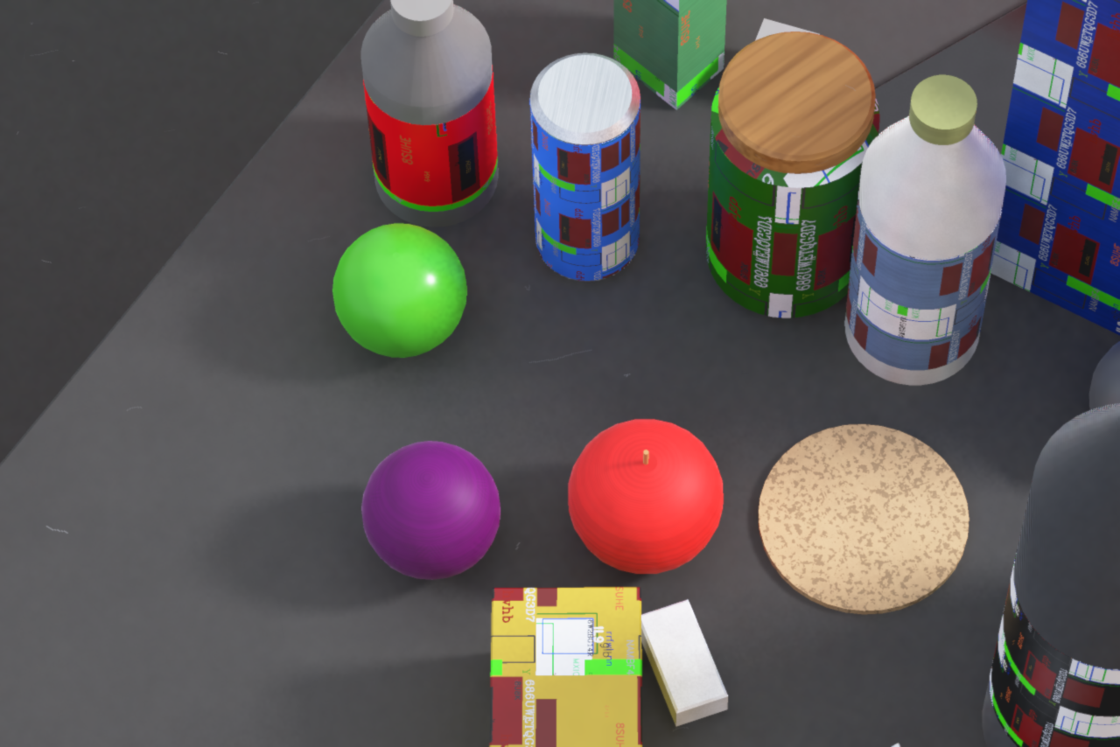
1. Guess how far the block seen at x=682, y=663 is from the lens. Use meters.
In this image, the depth of the block seen at x=682, y=663 is roughly 1.65 meters.
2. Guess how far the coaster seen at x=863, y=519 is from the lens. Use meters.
In this image, the depth of the coaster seen at x=863, y=519 is roughly 1.70 meters.
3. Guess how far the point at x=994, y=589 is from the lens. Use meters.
In this image, the depth of the point at x=994, y=589 is roughly 1.69 meters.
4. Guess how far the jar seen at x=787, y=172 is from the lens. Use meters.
In this image, the depth of the jar seen at x=787, y=172 is roughly 1.65 meters.
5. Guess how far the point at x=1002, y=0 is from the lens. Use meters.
In this image, the depth of the point at x=1002, y=0 is roughly 1.86 meters.
